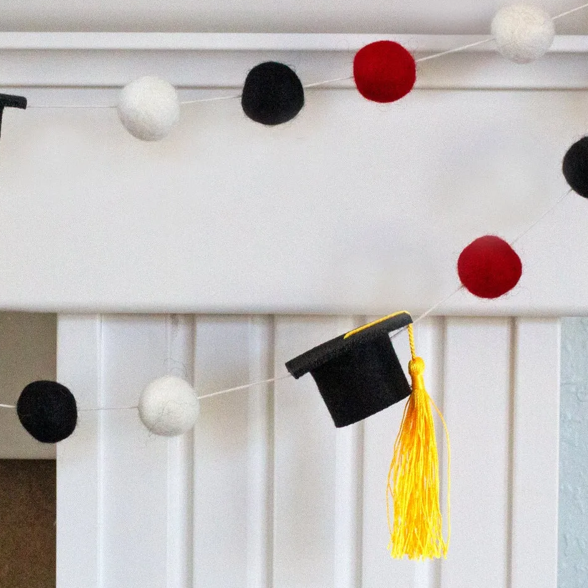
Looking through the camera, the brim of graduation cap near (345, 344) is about 0.649 m away.
